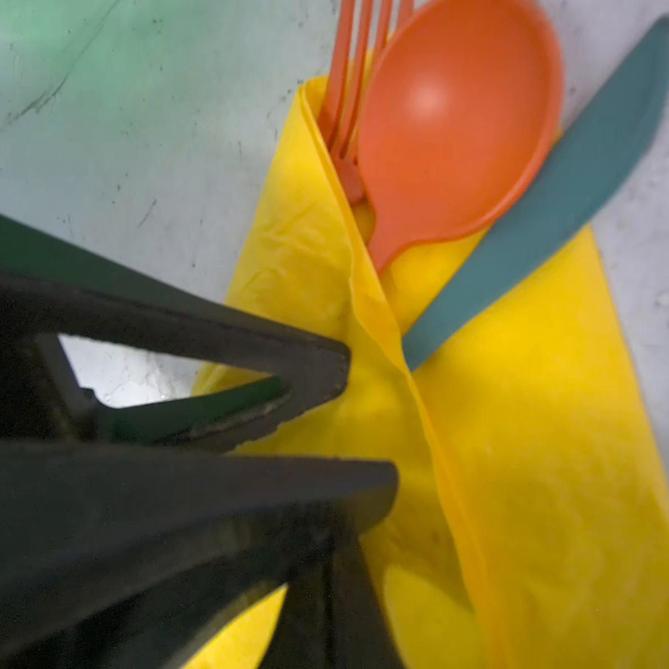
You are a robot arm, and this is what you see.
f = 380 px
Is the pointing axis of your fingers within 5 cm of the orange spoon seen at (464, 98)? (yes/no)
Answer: no
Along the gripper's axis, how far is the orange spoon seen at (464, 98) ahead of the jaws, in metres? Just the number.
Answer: 0.03
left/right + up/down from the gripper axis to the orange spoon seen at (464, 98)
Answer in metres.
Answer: 0.03 right, 0.09 up
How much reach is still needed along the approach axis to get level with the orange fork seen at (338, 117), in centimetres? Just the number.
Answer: 5
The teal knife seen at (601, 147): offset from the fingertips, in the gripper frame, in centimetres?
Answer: 5 right, 8 up, 2 forward
